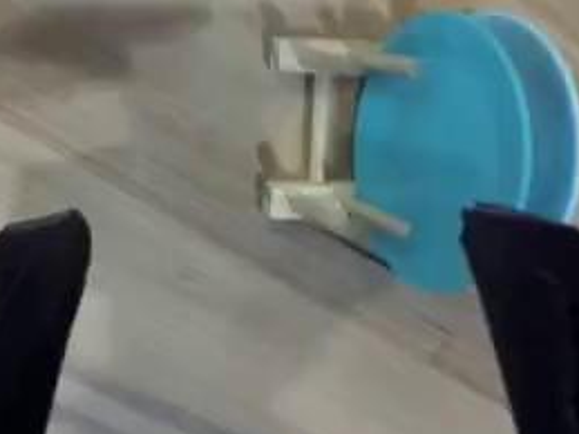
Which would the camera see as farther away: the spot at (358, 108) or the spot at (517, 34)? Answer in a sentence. The spot at (358, 108) is farther.
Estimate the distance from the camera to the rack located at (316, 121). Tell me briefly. 37.9 cm or so.
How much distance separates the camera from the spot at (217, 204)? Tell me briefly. Roughly 38.3 cm.
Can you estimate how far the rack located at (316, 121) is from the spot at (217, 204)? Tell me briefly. 6.0 cm or so.
